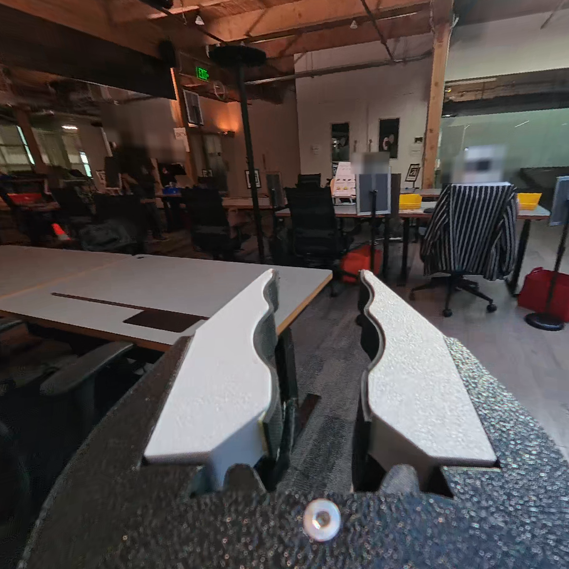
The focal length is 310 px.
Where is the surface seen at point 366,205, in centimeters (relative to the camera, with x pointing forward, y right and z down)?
(213.9, 58.5, -54.0)

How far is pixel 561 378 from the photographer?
1.557 metres

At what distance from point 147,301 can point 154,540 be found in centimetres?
130.4

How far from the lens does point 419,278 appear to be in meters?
3.167

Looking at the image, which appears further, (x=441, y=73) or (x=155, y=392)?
(x=441, y=73)

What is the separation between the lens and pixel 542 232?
4.599 metres

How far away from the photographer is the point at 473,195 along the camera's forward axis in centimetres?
202.0

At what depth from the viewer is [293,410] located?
131.4 cm

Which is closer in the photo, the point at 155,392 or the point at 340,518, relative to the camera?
the point at 340,518

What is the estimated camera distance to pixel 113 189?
5.036 meters

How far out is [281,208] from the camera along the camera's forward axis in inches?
129.92

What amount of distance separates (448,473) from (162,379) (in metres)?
0.069

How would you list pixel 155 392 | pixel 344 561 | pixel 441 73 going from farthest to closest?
pixel 441 73 > pixel 155 392 > pixel 344 561

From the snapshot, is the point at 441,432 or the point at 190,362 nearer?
the point at 441,432

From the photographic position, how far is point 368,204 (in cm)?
213.5

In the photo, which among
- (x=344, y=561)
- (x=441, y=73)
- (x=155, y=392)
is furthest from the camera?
(x=441, y=73)

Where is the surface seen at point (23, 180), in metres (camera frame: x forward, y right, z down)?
(5.500, -4.023, -1.584)

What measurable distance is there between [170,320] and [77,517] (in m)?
1.085

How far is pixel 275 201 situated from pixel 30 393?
7.780 feet

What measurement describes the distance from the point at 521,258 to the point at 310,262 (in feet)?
6.567

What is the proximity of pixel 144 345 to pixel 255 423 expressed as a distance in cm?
101.4

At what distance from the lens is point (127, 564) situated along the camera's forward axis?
1.77 inches

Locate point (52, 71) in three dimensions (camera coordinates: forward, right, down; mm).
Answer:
(4696, -3014, -2791)
